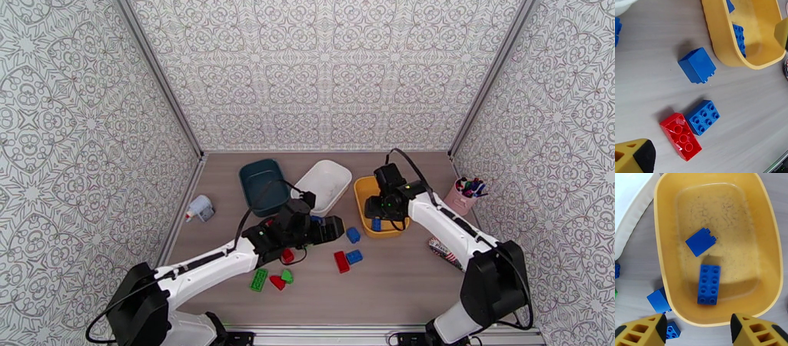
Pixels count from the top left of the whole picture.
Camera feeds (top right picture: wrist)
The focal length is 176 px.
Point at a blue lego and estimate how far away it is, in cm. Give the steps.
Pixel: (704, 116)
Endpoints: (694, 107), (710, 126)
Apparent size = sqrt((710 - 694)^2 + (126 - 107)^2) = 25 px
Physical size: about 3.6 cm
Depth = focal length * physical size / apparent size = 176 * 3.6 / 25 = 25.3 cm
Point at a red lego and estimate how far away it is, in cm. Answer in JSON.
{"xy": [680, 136], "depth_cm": 21.6}
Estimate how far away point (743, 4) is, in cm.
36.4
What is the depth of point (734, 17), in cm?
34.8
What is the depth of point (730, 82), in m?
0.316
